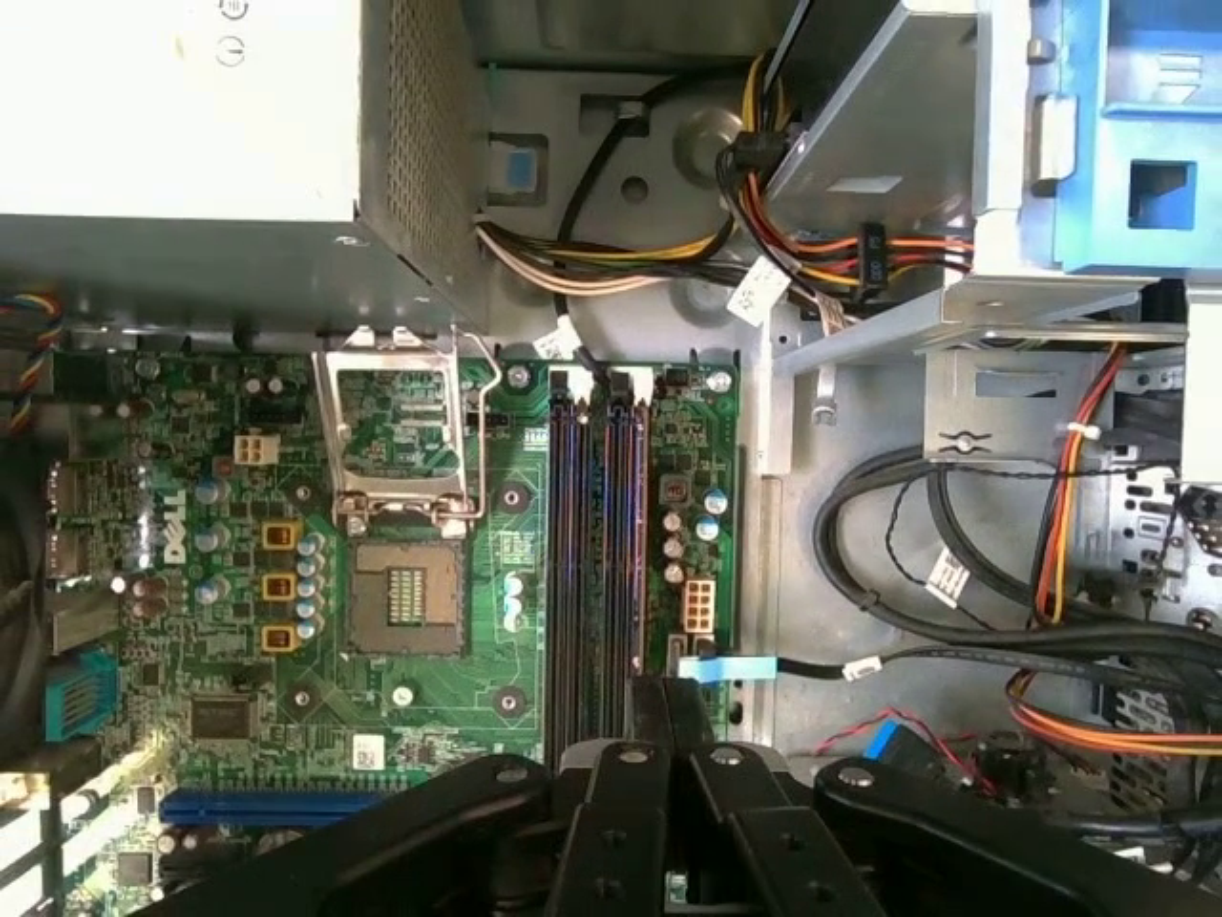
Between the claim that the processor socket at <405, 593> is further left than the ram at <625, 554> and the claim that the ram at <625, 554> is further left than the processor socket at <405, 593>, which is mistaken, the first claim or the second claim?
the second claim
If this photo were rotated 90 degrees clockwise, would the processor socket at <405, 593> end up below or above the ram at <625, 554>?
above
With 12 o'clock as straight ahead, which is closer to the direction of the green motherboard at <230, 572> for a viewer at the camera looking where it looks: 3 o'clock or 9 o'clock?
9 o'clock
